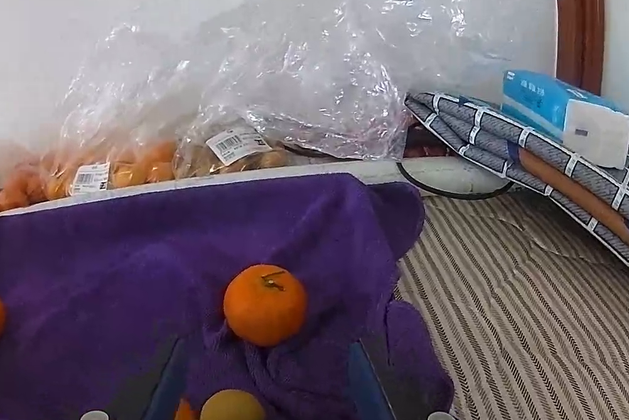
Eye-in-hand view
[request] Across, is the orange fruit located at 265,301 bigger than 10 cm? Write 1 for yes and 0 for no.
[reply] 0
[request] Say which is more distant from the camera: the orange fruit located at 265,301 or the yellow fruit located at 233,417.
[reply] The orange fruit, I'd say.
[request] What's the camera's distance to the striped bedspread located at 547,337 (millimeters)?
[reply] The camera is 176 mm from the striped bedspread located at 547,337.
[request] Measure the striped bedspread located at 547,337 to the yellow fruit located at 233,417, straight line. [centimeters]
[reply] Best guess: 17.8 cm.
